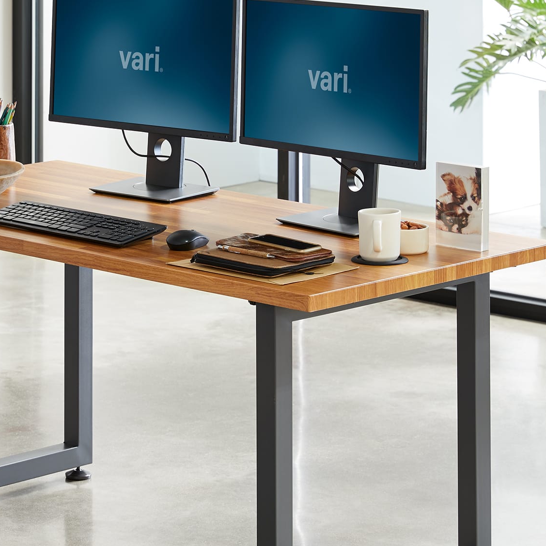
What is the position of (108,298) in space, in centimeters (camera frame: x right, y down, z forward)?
(-66, 10, 1110)

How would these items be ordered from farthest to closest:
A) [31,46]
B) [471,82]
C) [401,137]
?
[31,46]
[471,82]
[401,137]

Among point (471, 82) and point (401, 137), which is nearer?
point (401, 137)

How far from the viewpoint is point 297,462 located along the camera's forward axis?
7.50m

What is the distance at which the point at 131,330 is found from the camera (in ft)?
33.3

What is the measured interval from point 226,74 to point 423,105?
83 centimetres

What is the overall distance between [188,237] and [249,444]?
233 cm

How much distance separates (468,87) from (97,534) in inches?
172

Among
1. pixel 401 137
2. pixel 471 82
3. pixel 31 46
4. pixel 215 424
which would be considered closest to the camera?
pixel 401 137

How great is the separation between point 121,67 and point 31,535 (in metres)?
1.17

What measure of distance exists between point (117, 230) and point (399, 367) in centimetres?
358

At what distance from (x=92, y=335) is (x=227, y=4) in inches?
94.0

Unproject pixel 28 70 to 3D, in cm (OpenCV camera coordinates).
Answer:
(-115, -95, 1305)

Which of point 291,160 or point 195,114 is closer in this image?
point 195,114

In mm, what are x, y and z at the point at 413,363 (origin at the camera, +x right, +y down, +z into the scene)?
(474, 305, 9359)

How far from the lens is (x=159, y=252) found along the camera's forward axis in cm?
555

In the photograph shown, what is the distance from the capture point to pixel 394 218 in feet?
17.5

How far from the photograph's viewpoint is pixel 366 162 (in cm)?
593

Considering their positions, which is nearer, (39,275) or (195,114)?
(195,114)

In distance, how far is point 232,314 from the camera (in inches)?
419

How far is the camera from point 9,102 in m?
13.0

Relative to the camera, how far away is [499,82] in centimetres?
1039

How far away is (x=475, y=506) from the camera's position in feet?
19.1
